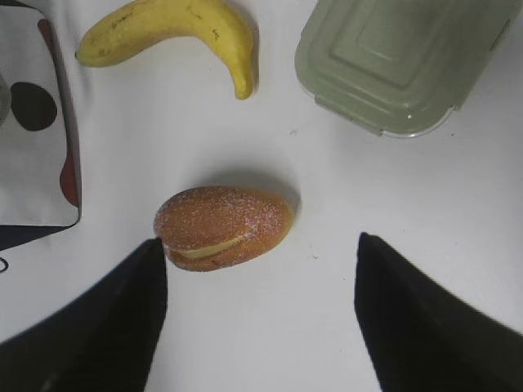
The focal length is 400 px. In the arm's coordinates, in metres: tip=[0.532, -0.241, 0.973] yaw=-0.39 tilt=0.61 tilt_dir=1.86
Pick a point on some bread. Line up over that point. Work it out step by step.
Bread: at (222, 226)
Going straight down, the gripper lands at: (357, 222)
Error right in the image ≈ -0.083 m
Error up in the image ≈ -0.001 m
Image right, in the arm's axes = (cos(yaw), sin(yaw)) = (cos(-0.39), sin(-0.39)) = (0.925, -0.380)
Image up, in the arm's axes = (-sin(yaw), cos(yaw)) = (0.380, 0.925)
Move = error right · image right + error up · image up = -0.083 · (0.925, -0.380) + (-0.001) · (0.380, 0.925) = (-0.077, 0.031) m
New position = tip + move = (0.532, -0.241) + (-0.077, 0.031) = (0.455, -0.210) m
Distance to move = √((-0.077)² + 0.031²) = 0.083 m
Lined up already (within 0.02 m)? 0.083 ≥ 0.02, so no
